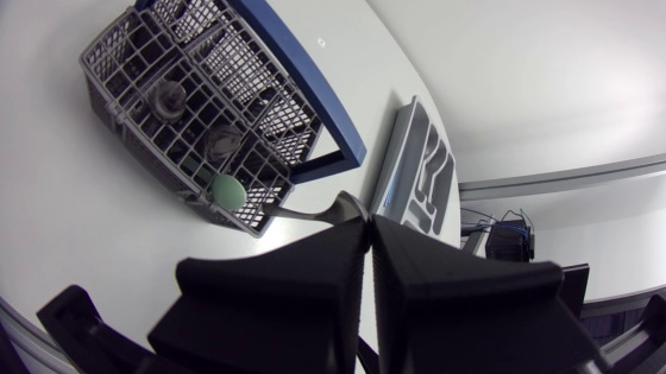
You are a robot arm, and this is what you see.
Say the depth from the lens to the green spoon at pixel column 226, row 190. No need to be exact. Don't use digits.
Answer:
eighteen centimetres
